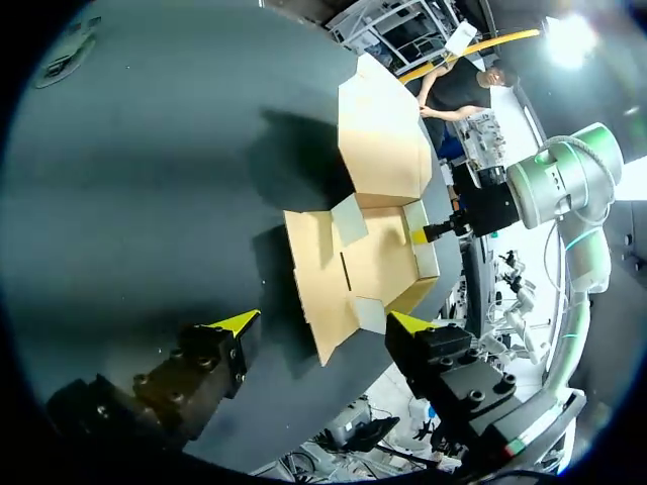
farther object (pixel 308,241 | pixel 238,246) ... Pixel 308,241.
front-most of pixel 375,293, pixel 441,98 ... Pixel 375,293.
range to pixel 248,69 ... 18.5 cm.
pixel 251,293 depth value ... 15.5 cm.
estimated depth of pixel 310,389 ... 17.1 cm.
